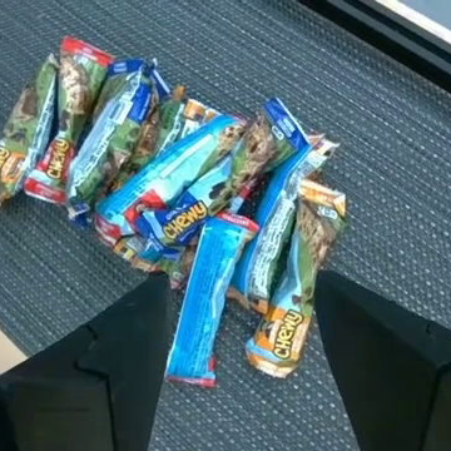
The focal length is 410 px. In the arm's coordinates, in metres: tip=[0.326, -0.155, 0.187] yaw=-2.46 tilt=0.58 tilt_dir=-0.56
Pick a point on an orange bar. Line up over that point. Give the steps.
Orange bar: at (285, 332)
Spot straight below the gripper: (280, 297)
Offset right in the image ≈ 0.002 m
Offset up in the image ≈ -0.023 m
Image right, in the arm's axes = (cos(yaw), sin(yaw)) = (cos(-2.46), sin(-2.46)) = (-0.777, -0.630)
Image up, in the arm's axes = (-sin(yaw), cos(yaw)) = (0.630, -0.777)
Move = offset right × image right + offset up × image up = 0.002 × (-0.777, -0.630) + (-0.023) × (0.630, -0.777) = (-0.016, 0.017) m
Target = tip + move = (0.326, -0.155) + (-0.016, 0.017) = (0.310, -0.138) m
Length of the move = √((-0.016)² + 0.017²) = 0.023 m
Lined up already (within 0.02 m)? 0.023 ≥ 0.02, so no
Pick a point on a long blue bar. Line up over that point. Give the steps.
Long blue bar: at (191, 177)
Spot straight below the gripper: (280, 297)
Offset right in the image ≈ -0.057 m
Offset up in the image ≈ 0.081 m
Image right, in the arm's axes = (cos(yaw), sin(yaw)) = (cos(-2.46), sin(-2.46)) = (-0.777, -0.630)
Image up, in the arm's axes = (-sin(yaw), cos(yaw)) = (0.630, -0.777)
Move = offset right × image right + offset up × image up = -0.057 × (-0.777, -0.630) + 0.081 × (0.630, -0.777) = (0.095, -0.027) m
Target = tip + move = (0.326, -0.155) + (0.095, -0.027) = (0.421, -0.182) m
Length of the move = √(0.095² + (-0.027)²) = 0.099 m
Lined up already (within 0.02 m)? 0.099 ≥ 0.02, so no
